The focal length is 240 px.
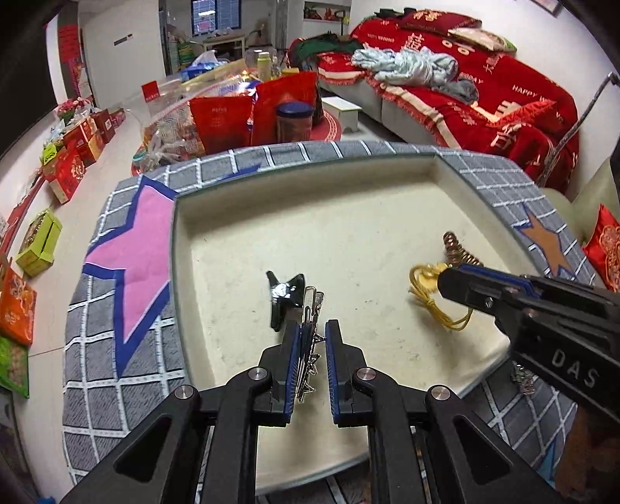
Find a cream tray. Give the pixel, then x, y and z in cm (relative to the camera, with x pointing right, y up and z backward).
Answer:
(310, 181), at (0.1, 6.4, -21.5)

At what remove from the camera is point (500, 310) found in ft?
0.27

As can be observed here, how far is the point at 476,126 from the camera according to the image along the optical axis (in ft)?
2.50

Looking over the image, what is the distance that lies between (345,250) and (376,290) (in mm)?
42

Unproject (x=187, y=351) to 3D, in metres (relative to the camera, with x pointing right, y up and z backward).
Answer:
(-0.066, -0.053, -0.109)

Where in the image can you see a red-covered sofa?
[486, 84]

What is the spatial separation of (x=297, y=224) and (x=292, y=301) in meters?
0.08

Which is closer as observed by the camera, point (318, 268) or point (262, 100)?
point (318, 268)

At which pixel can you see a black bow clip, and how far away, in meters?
(283, 295), 0.143 meters

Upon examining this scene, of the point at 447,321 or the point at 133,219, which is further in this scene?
the point at 133,219

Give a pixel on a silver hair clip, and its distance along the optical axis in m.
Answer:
(310, 310), 0.136 m

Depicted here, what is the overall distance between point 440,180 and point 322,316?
22.6 cm

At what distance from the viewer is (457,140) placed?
832mm

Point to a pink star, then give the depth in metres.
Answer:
[139,248], 0.184 metres

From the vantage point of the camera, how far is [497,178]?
0.31 m

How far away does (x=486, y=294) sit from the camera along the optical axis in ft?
0.31

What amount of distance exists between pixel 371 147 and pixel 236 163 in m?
0.18

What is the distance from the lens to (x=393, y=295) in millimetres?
166

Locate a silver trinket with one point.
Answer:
(522, 379)

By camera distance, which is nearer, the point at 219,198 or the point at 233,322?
the point at 233,322

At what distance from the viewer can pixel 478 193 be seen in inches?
8.30

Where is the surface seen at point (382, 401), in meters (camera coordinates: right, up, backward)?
(0.022, -0.046, -0.062)

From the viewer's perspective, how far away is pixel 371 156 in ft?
0.74
